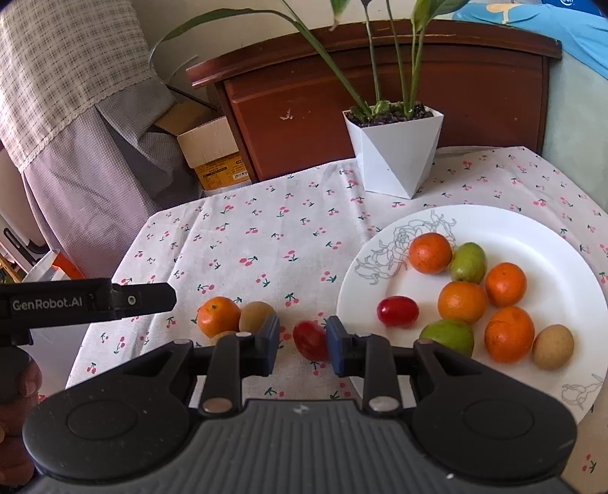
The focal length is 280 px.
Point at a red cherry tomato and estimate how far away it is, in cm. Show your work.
Position in the image: (399, 311)
Edges: (397, 326), (398, 295)
Apparent span = sqrt((398 - 397)^2 + (326 - 295)^2) = 31 px
Actual span: about 1.8 cm
Depth = focal length * actual span / apparent span = 280 * 1.8 / 31 = 16.3 cm
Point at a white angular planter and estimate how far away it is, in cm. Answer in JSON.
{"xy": [395, 155], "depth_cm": 23.9}
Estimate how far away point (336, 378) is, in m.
0.16
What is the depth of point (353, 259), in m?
0.20
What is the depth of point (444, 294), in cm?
15.2
